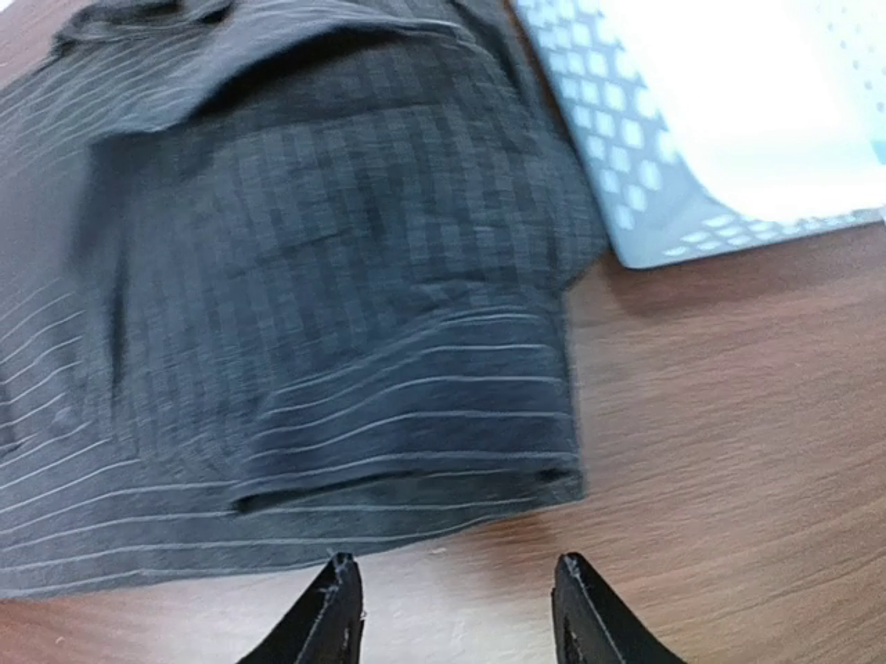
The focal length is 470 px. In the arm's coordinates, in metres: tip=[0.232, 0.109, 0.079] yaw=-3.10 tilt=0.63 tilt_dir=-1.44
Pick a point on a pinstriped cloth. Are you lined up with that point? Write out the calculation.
Pinstriped cloth: at (299, 224)
Spot straight below the gripper: (469, 522)
Gap right in the image ≈ -0.063 m
Gap up in the image ≈ 0.112 m
Image right, in the arm's axes = (cos(yaw), sin(yaw)) = (cos(-3.10), sin(-3.10)) = (-0.999, -0.042)
Image up, in the arm's axes = (-sin(yaw), cos(yaw)) = (0.042, -0.999)
Move = gap right × image right + gap up × image up = -0.063 × (-0.999, -0.042) + 0.112 × (0.042, -0.999) = (0.068, -0.109) m
Target = tip + move = (0.232, 0.109) + (0.068, -0.109) = (0.300, 0.000) m
Length of the move = √(0.068² + (-0.109)²) = 0.128 m
Lined up (within 0.02 m)? 0.128 ≥ 0.02, so no
